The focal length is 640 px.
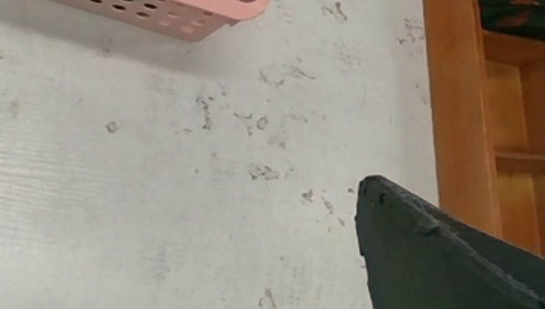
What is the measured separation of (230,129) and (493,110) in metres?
0.22

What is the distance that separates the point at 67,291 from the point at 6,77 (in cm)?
12.5

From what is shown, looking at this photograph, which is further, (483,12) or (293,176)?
(483,12)

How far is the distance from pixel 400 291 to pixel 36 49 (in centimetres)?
29.8

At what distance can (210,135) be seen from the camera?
15.86 inches

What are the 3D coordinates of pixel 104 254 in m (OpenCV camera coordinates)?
(-0.096, 0.057, 0.361)

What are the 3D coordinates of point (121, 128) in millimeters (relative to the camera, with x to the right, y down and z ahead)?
(-91, -16, 377)

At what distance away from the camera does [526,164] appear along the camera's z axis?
0.48 meters

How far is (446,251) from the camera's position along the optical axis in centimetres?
10.2

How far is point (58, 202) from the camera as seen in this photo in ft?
1.16

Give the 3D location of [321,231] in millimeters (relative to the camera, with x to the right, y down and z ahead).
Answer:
(30, 49, 428)

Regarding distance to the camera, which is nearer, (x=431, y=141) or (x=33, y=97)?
(x=33, y=97)

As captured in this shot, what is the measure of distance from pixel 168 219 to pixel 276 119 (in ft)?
0.33

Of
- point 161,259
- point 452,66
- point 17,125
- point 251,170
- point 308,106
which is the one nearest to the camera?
point 17,125

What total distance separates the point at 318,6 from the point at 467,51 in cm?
10.5

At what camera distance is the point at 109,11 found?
0.37m

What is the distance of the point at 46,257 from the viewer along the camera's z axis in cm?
34.5

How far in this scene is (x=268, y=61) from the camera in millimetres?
431

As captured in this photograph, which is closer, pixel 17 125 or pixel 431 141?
pixel 17 125

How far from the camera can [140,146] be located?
380mm

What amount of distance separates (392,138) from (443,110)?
0.04 m

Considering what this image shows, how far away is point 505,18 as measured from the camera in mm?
458

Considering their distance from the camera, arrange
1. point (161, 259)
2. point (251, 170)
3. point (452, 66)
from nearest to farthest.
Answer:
point (161, 259)
point (251, 170)
point (452, 66)
